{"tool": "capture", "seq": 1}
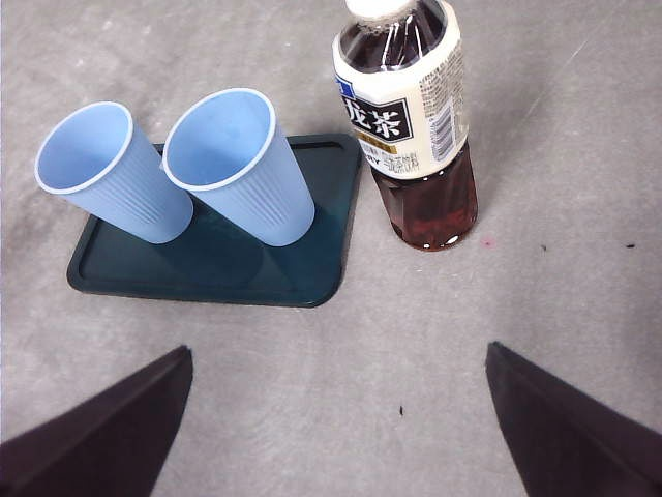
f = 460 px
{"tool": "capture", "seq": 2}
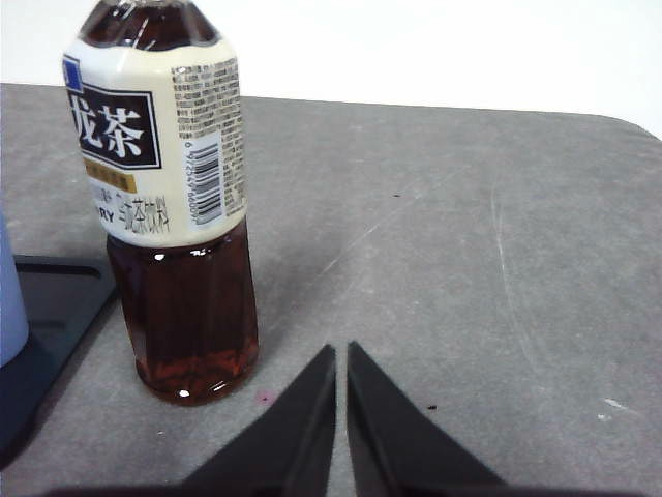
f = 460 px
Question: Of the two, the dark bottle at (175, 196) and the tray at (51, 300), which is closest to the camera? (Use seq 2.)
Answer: It looks like the dark bottle is nearer.

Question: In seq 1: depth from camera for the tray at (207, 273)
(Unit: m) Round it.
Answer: Roughly 0.39 m.

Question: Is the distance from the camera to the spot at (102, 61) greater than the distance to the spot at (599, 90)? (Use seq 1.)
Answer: yes

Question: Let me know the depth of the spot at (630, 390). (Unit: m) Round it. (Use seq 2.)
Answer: It's 0.27 m away.

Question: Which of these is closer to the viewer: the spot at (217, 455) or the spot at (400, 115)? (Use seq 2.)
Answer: The spot at (217, 455), it seems.

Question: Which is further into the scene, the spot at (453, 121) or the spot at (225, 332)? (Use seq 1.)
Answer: The spot at (225, 332) is the farther one.

